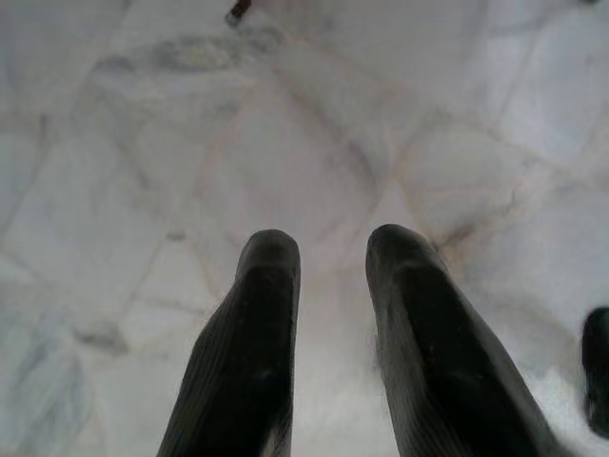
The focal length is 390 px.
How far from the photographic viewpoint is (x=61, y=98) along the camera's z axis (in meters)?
0.813

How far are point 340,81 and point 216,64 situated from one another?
242 mm

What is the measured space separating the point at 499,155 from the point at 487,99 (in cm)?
9.7

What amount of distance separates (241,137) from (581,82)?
1.891ft

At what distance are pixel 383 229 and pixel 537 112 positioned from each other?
0.666 metres

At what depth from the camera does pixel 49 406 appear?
2.417ft

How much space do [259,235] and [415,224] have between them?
1.897 feet

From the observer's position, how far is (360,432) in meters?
0.635

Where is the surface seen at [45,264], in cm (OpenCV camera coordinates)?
(-53.5, 7.3, 78.8)

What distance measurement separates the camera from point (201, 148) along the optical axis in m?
0.720

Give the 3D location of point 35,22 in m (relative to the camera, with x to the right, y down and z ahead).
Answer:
(-0.585, -0.445, 0.832)

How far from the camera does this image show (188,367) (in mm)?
64

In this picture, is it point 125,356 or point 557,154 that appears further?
point 125,356

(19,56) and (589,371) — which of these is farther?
(19,56)

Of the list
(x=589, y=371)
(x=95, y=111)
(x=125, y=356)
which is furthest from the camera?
(x=95, y=111)

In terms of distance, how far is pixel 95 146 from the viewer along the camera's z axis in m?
0.790

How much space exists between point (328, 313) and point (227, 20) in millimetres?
580

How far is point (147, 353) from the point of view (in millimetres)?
703

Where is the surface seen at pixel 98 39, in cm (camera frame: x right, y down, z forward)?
(-43.9, -39.9, 81.1)

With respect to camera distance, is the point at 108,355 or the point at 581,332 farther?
the point at 108,355

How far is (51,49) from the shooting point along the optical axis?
0.824 metres

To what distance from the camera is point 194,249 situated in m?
0.701

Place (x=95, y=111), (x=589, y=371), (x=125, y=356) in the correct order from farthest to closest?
(x=95, y=111), (x=125, y=356), (x=589, y=371)
